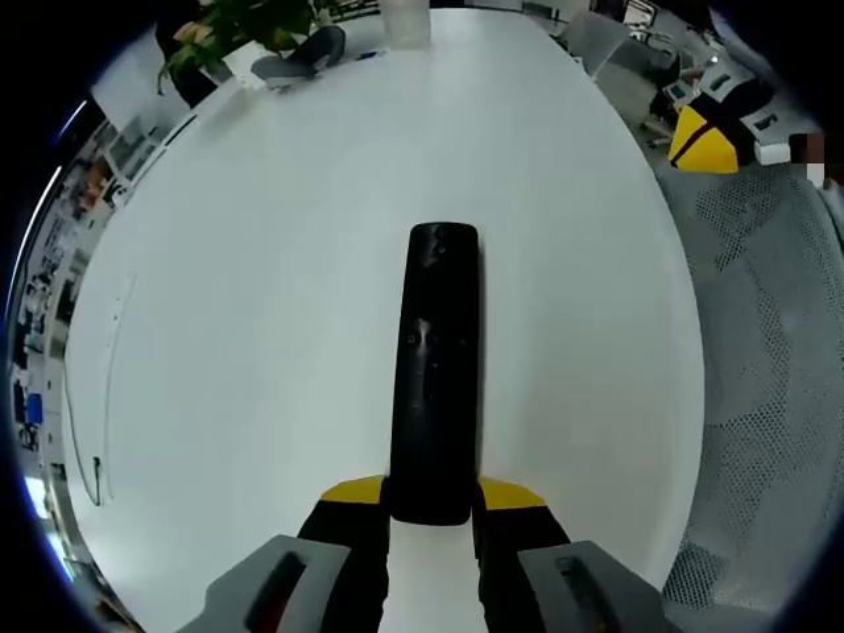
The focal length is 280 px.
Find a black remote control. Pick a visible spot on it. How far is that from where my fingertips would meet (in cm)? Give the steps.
Where the fingertips would meet: at (431, 447), depth ≈ 12.4 cm
Black remote control: at (431, 480), depth ≈ 10.4 cm
Forward = object depth − fingertip depth = 10.4 − 12.4 = -2.0 cm
Right of the fingertips ≈ 0.1 cm
Down from the fingertips ≈ 0.7 cm
Straight-line distance = √(forward² + right² + down²) = √((-2.0)² + 0.1² + 0.7²) = 2.1 cm
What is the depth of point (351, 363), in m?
0.140
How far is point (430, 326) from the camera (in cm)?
12.1
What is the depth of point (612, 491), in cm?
11.4
